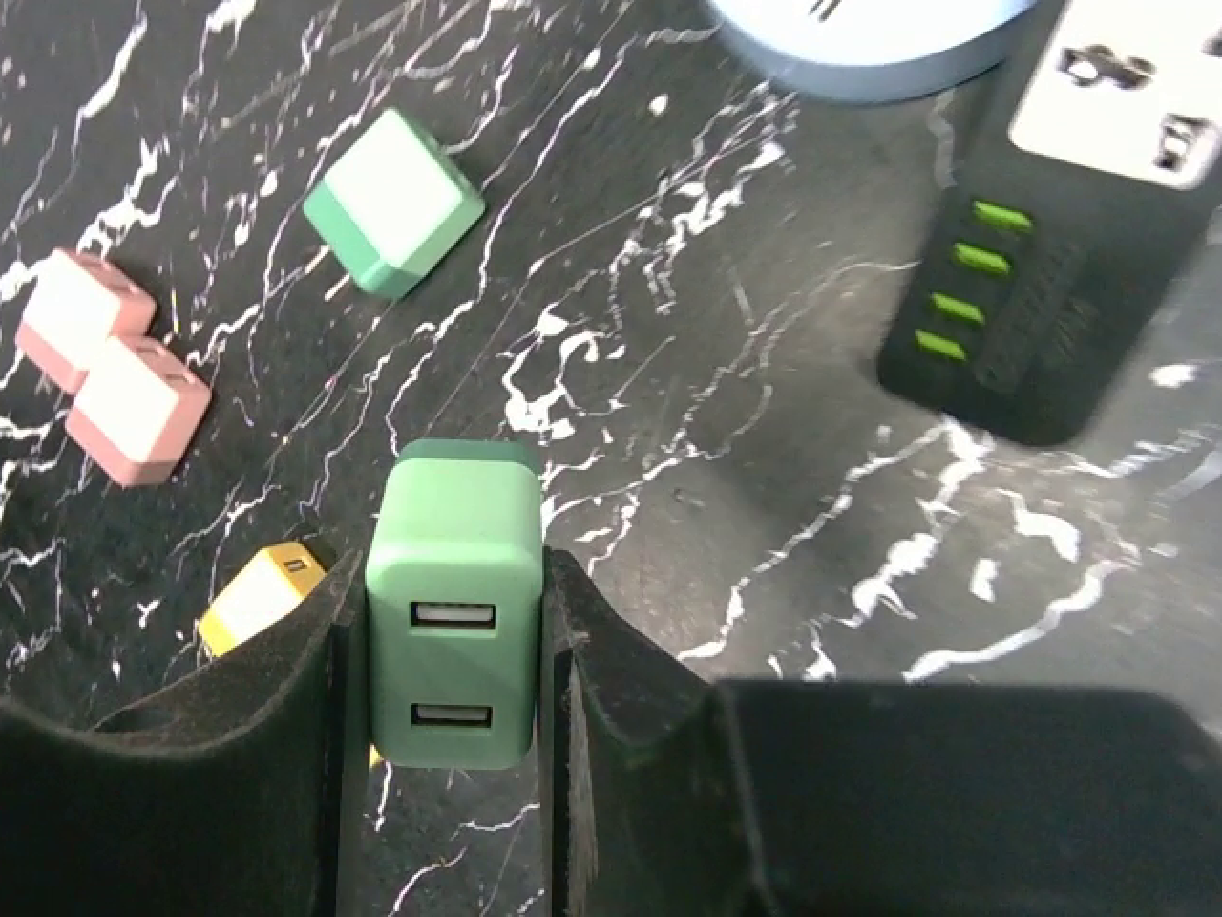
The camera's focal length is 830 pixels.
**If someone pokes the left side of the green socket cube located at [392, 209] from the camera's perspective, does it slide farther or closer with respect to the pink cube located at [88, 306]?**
farther

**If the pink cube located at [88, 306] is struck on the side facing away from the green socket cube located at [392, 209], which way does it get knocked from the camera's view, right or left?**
right

